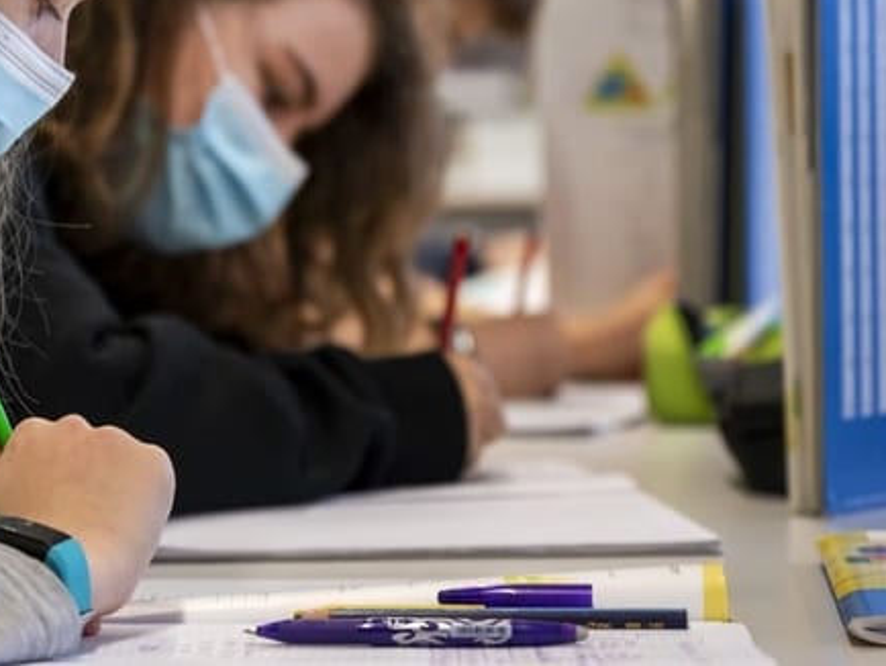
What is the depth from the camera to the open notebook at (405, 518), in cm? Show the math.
Edge pixels: (158, 546), (721, 539)
True size across the view: about 30.3 cm
Apparent size = sqrt((721 - 158)^2 + (546 - 539)^2) = 563 px
Focal length: about 2330 px
Distance from the camera = focal length * true size / apparent size = 2330 * 30.3 / 563 = 125.4 cm
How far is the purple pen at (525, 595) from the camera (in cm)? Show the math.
Edge pixels: (437, 595), (593, 595)
True size across the view: about 6.7 cm
Apparent size = 593 - 437 = 156 px
Distance from the camera = focal length * true size / apparent size = 2330 * 6.7 / 156 = 100.1 cm
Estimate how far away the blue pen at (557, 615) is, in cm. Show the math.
Edge pixels: (293, 617), (689, 617)
True size across the view: about 16.4 cm
Apparent size = 689 - 293 = 396 px
Distance from the camera = focal length * true size / apparent size = 2330 * 16.4 / 396 = 96.5 cm
